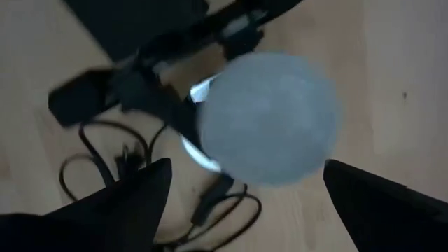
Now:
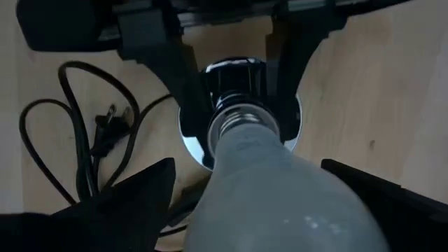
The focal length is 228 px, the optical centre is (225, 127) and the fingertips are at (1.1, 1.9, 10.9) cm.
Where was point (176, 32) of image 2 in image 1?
[155, 80]
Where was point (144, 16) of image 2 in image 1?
[130, 78]
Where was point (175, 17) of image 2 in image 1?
[150, 71]
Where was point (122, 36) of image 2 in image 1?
[119, 96]
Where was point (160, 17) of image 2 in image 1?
[140, 75]
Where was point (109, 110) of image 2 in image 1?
[123, 150]
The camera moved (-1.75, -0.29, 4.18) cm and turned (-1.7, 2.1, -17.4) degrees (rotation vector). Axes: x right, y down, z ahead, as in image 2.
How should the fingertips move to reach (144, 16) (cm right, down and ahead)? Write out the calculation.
Match in image 1: (130, 78)
Lens distortion: small
Without the rotation = (130, 78) rotated by (1.7, -2.1, 17.4) degrees = (140, 42)
Disparity in y = 42 - 16 = 26 px
Pixels from centre = 42 - 127 = -85 px
Depth = (focal length * move down - pixels from centre * move ahead) / disparity = (228 * (-0.29) - (-85) * 4.18) / 26 = (-66.12 - (-355.3)) / 26 = 289.18 / 26 = 11.1 cm
Right of the camera = (x - centre x) * depth / focal length = (144 - 225) * 11.1 / 228 = -3.9 cm
Down from the camera = (y - centre y) * depth / focal length = (16 - 127) * 11.1 / 228 = -5.4 cm
From the fingertips = (right, down, depth) - fingertips = (-3.9, -5.4, 11.1) - (1.1, 1.9, 10.9) = (-5.0, -7.3, 0.2) cm
Would closing now pinch that exact spot? no
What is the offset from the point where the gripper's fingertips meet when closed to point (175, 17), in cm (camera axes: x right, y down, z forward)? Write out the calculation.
Match in image 1: (150, 71)
Lens distortion: small
Without the rotation = (150, 71) rotated by (1.7, -2.1, 17.4) degrees = (162, 42)
Disparity in y = 42 - 17 = 25 px
Pixels from centre = 42 - 127 = -85 px
Depth = (focal length * move down - pixels from centre * move ahead) / disparity = (228 * (-0.29) - (-85) * 4.18) / 25 = (-66.12 - (-355.3)) / 25 = 289.18 / 25 = 11.6 cm
Right of the camera = (x - centre x) * depth / focal length = (175 - 225) * 11.6 / 228 = -2.5 cm
Down from the camera = (y - centre y) * depth / focal length = (17 - 127) * 11.6 / 228 = -5.6 cm
From the fingertips = (right, down, depth) - fingertips = (-2.5, -5.6, 11.6) - (1.1, 1.9, 10.9) = (-3.6, -7.5, 0.7) cm
Would closing now pinch that exact spot? no
